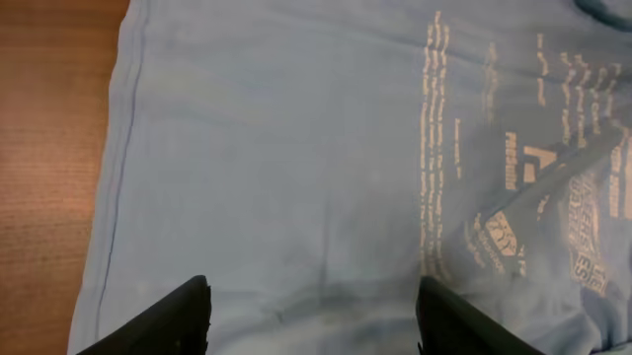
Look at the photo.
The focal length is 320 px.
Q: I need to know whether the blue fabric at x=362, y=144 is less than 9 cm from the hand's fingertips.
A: No
